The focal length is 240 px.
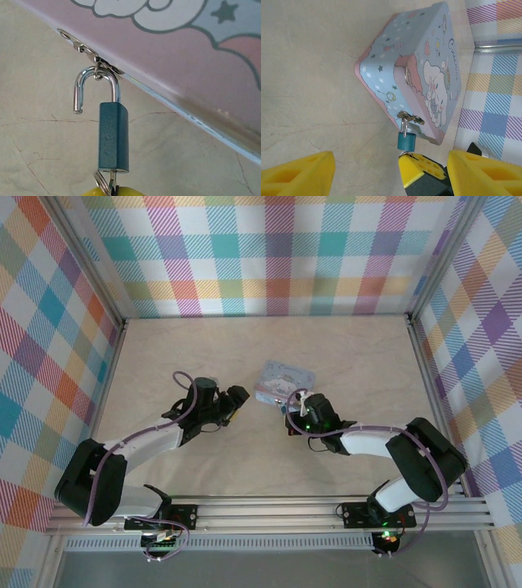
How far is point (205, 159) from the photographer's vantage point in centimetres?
12.0

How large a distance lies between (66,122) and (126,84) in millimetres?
51

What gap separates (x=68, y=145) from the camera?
0.515ft

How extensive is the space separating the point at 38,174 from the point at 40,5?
11.7 cm

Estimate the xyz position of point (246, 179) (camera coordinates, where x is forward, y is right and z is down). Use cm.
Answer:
(11.1, 5.3, 3.7)

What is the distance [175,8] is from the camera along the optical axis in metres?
0.066

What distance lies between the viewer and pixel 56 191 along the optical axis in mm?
149

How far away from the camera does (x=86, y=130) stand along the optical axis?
15.5 centimetres

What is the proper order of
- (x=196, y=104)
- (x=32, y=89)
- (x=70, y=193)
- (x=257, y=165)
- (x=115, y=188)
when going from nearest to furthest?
(x=196, y=104) < (x=115, y=188) < (x=257, y=165) < (x=70, y=193) < (x=32, y=89)

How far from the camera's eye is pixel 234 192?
0.111 metres

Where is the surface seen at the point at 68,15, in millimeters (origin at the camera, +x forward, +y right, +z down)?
(84, -22, -29)

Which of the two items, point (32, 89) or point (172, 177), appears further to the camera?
point (32, 89)

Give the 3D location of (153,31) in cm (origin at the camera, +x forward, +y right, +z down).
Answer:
(6.7, 0.6, -1.8)

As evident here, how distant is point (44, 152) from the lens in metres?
0.164

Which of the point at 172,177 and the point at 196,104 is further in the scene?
the point at 172,177

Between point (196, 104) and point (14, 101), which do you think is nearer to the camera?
point (196, 104)

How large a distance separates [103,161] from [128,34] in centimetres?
4.3

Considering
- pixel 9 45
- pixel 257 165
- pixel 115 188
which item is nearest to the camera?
pixel 115 188

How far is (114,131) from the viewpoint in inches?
3.36

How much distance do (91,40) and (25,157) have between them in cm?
13.1

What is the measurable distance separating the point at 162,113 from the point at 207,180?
42 mm

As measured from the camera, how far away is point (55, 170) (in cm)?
15.5

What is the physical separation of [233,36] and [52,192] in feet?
0.465
